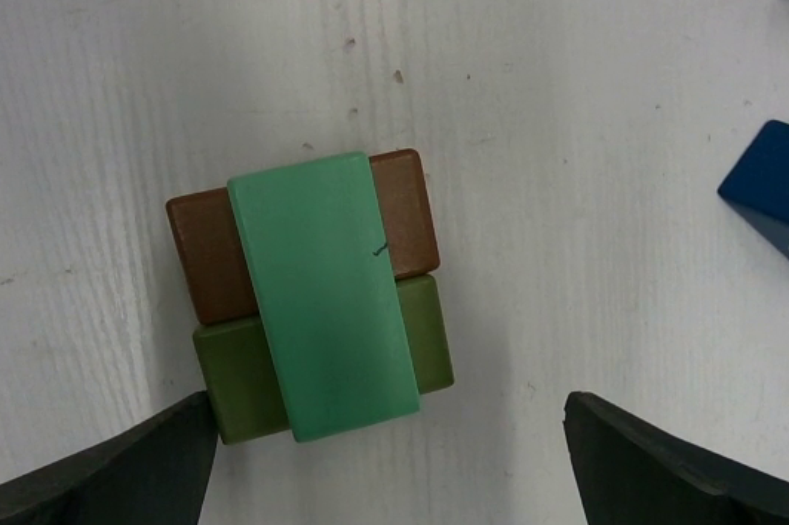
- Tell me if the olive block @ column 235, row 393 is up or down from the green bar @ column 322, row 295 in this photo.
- down
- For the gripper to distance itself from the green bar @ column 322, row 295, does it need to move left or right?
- right
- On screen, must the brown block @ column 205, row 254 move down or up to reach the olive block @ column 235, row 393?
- down
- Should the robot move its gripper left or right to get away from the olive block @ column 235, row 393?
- right
